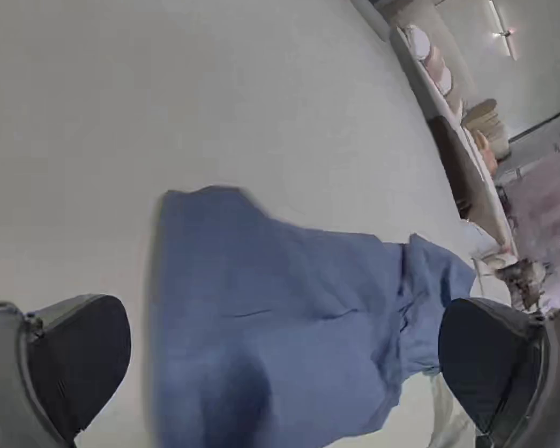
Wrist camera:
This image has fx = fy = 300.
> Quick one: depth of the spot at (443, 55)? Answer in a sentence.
Judging by eye, the spot at (443, 55) is 267.6 centimetres from the camera.
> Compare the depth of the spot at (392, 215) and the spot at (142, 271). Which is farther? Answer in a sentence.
In terms of distance to the camera, between the spot at (392, 215) and the spot at (142, 271) the larger belongs to the spot at (392, 215).
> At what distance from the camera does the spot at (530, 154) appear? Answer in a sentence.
The camera sees the spot at (530, 154) at a depth of 495.6 centimetres.
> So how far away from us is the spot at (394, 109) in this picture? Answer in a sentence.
The camera sees the spot at (394, 109) at a depth of 63.7 centimetres.
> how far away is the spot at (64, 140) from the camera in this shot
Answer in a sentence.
The spot at (64, 140) is at a depth of 12.6 centimetres.
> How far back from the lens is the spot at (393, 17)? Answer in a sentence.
The spot at (393, 17) is at a depth of 231.6 centimetres.
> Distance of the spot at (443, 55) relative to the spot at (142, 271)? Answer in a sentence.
Going straight from the spot at (142, 271) to the spot at (443, 55) covers 364.8 centimetres.
